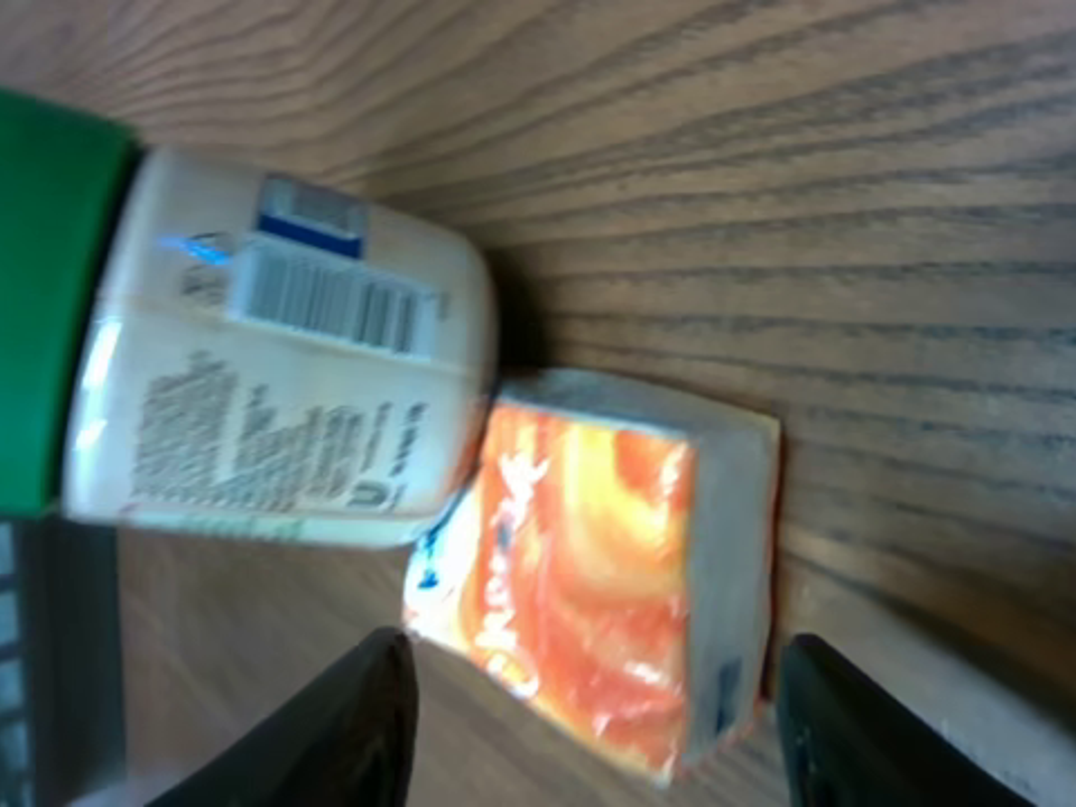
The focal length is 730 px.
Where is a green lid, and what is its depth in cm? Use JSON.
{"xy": [10, 164], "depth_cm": 9.5}
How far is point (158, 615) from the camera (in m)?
0.351
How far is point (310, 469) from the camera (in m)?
0.119
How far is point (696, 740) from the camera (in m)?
0.105
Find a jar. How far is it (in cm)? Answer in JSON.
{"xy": [193, 335], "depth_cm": 10.3}
